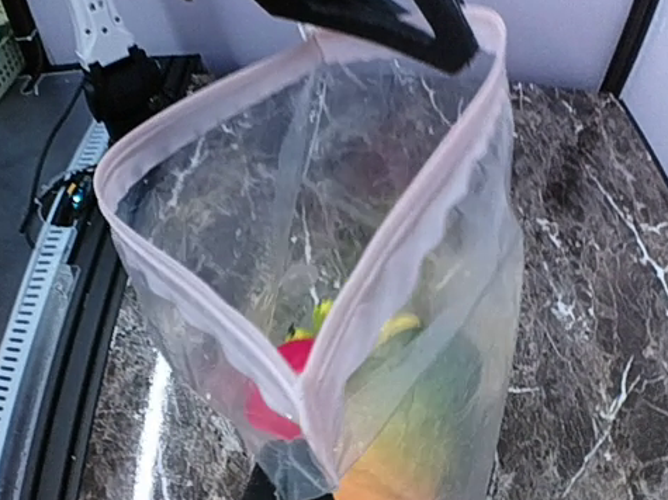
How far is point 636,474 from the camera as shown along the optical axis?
0.369m

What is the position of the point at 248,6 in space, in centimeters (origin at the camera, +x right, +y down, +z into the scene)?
(-12.4, -36.6, 65.1)

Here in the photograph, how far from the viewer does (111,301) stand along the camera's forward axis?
45.6 cm

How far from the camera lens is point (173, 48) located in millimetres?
704

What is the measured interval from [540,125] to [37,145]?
0.726 meters

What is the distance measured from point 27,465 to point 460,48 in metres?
0.462

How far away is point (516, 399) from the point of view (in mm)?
416

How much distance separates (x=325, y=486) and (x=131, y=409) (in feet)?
1.244

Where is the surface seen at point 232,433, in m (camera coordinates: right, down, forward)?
(-0.084, 0.159, 0.390)

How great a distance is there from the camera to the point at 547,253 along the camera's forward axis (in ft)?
1.678

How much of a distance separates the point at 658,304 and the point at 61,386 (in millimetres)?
644

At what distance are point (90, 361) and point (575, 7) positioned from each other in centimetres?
82.2

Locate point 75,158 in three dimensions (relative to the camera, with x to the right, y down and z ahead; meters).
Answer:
(-0.344, -0.120, 0.570)

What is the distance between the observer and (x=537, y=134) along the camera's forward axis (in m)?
0.629

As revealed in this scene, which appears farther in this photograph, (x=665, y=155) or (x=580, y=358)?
(x=665, y=155)

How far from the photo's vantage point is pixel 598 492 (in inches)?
14.24

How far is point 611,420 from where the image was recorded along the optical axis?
401mm

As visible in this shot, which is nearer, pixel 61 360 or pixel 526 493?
pixel 526 493

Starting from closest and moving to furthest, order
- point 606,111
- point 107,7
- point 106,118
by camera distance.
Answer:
point 107,7
point 106,118
point 606,111

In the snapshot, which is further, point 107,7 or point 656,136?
point 656,136

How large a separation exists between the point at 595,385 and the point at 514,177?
276 millimetres

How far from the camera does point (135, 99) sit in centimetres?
48.8

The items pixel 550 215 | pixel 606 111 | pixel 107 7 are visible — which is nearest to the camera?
pixel 107 7
